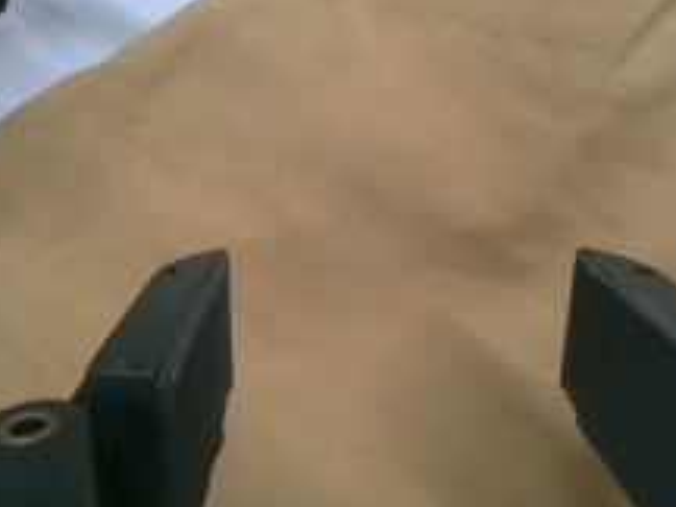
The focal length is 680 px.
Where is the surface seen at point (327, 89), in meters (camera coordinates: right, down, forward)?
(-0.002, -0.038, 0.157)

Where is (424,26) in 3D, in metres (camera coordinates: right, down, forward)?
(0.020, -0.053, 0.160)

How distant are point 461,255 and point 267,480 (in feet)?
0.198

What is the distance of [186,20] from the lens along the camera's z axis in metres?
0.170

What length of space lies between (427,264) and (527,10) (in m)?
0.060

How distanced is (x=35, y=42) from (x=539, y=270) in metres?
0.183

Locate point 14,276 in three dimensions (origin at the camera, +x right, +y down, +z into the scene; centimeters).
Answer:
(-7.5, 0.5, 15.6)

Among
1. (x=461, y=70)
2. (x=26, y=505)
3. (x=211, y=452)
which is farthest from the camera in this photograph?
(x=461, y=70)

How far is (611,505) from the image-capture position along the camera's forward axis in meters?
0.119

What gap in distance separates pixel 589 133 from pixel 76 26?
0.173 metres

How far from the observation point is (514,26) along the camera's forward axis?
14.9 centimetres

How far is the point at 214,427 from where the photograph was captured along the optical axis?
3.36 inches

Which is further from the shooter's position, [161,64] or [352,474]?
[161,64]

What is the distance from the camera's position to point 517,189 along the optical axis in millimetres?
141

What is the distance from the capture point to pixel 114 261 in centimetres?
15.5

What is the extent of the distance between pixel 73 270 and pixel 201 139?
42mm

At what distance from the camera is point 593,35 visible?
0.140 meters

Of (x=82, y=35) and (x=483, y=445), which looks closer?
(x=483, y=445)

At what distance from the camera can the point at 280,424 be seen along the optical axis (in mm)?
138

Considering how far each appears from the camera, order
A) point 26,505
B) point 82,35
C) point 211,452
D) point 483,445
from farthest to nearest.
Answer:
point 82,35
point 483,445
point 211,452
point 26,505

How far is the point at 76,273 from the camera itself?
15.5 centimetres

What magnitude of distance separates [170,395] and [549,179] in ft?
0.322

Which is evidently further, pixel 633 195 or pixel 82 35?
pixel 82 35
